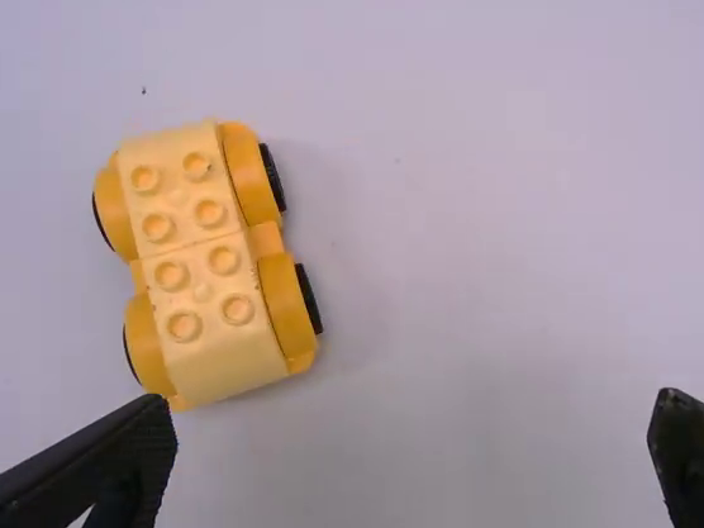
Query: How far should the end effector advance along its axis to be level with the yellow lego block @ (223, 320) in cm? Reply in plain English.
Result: The yellow lego block @ (223, 320) lies ahead of the gripper tips, along the gripper axis, by 5.2 centimeters.
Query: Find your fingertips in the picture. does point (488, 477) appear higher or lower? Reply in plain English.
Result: Point (488, 477) is lower in the picture.
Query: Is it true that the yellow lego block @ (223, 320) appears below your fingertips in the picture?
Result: No.
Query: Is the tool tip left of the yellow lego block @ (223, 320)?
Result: No
